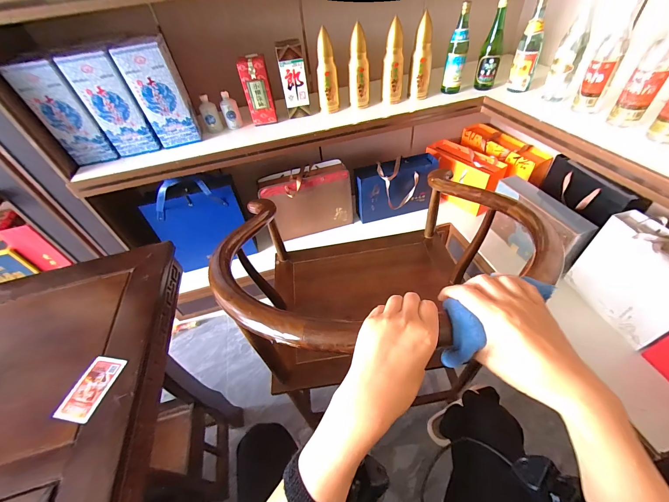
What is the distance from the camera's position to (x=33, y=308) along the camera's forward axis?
605 millimetres

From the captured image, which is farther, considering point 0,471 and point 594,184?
point 594,184

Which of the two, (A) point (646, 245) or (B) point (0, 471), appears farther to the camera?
(A) point (646, 245)

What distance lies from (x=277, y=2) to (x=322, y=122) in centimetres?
38.6

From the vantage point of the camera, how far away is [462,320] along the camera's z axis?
289 millimetres

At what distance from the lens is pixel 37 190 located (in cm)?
87.8

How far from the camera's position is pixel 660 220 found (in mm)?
795

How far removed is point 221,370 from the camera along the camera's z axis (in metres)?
1.128

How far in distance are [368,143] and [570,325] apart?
1.107 m

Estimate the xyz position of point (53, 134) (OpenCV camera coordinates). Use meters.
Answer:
(-0.829, -0.345, 0.831)

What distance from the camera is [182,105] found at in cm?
86.9

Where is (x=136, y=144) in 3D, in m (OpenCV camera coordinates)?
(-0.626, -0.336, 0.889)

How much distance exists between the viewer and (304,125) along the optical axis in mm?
1030

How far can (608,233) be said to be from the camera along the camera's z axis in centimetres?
84.8

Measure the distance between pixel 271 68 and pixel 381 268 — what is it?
0.829 meters

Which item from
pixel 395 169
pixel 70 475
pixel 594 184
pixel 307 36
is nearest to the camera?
pixel 70 475

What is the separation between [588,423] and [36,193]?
1.343 metres

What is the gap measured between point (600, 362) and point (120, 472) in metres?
1.256

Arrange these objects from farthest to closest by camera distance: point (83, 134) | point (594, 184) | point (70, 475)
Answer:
point (594, 184)
point (83, 134)
point (70, 475)

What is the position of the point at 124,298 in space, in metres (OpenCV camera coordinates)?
(-0.404, 0.091, 0.543)

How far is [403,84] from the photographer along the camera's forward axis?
3.289ft

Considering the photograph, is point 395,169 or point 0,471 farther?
point 395,169

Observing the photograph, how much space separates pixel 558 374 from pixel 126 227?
54.23 inches
